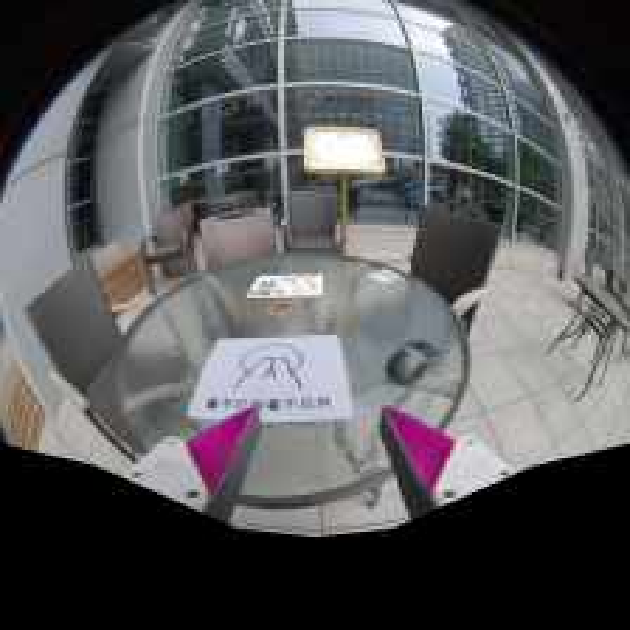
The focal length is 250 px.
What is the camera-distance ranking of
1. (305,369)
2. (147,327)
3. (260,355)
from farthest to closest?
(147,327)
(260,355)
(305,369)

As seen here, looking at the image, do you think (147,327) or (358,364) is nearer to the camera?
(358,364)

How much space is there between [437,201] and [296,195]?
6.359 ft

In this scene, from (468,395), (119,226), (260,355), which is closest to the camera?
(260,355)

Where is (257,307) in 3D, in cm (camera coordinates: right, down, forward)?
(-15.0, -1.6, 62.4)

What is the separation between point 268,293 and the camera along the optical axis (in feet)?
2.25

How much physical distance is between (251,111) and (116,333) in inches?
119.44

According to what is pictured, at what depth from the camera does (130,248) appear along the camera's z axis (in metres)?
2.66

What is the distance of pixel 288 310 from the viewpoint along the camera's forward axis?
0.60 m

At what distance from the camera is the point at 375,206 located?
3014 mm

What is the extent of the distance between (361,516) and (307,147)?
174.3 centimetres

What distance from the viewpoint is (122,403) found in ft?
1.09

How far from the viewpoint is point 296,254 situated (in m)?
0.98

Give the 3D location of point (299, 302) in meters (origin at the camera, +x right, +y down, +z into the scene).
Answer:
(-0.042, -0.031, 0.638)

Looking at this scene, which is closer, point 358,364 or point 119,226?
point 358,364

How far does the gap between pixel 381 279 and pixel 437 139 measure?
3030mm

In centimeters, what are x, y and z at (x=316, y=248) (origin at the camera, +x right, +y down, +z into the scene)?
(0.8, -61.7, 227.2)

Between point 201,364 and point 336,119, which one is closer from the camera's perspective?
point 201,364

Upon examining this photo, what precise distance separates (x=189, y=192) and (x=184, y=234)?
3.142 feet

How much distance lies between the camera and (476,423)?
1027 mm

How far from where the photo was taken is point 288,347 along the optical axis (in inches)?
18.92

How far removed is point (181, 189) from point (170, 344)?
3.39m

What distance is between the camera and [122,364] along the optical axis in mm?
429
